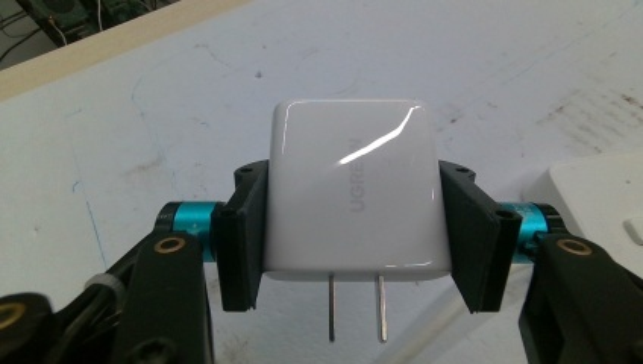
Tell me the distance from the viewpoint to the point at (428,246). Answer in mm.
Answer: 87 mm
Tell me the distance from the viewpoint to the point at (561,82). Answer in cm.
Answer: 23.9 cm
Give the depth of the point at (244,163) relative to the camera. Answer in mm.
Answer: 221 mm
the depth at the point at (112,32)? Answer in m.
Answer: 0.310 m
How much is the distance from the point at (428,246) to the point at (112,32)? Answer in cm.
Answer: 35.5 cm
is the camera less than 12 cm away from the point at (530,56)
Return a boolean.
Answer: false
